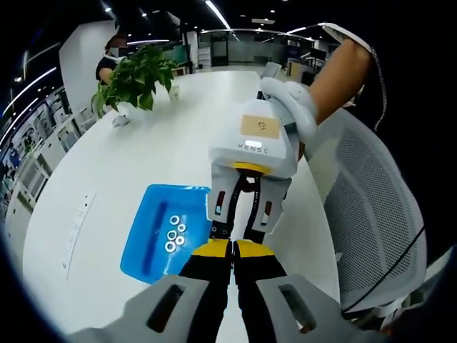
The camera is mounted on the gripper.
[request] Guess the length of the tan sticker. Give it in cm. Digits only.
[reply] 2.4
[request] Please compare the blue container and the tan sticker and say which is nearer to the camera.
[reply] tan sticker
